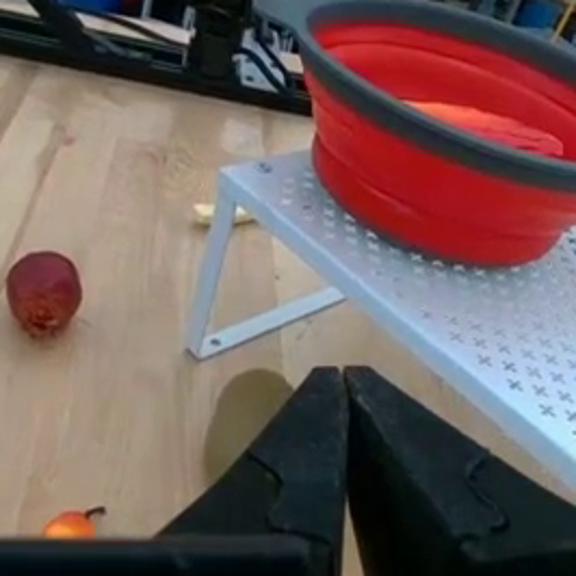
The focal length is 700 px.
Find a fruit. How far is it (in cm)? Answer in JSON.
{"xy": [44, 280], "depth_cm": 41.6}
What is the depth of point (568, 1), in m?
2.16
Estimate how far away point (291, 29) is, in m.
0.32
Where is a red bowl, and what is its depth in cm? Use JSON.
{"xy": [477, 202], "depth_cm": 29.9}
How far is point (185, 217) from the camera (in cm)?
57.2
